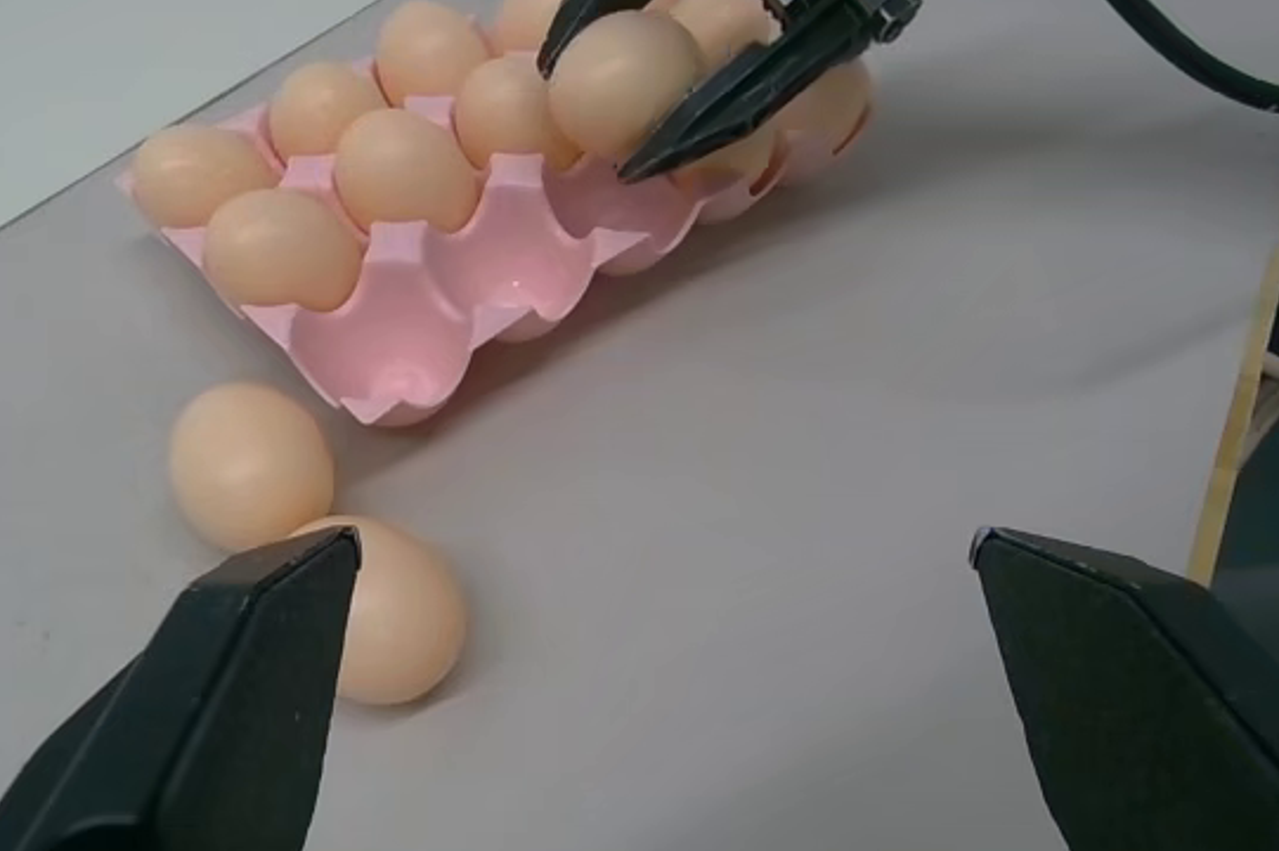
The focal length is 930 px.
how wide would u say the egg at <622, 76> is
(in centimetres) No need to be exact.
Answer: Looks like 4 centimetres.
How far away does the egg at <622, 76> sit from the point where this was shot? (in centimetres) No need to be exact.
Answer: Approximately 25 centimetres.
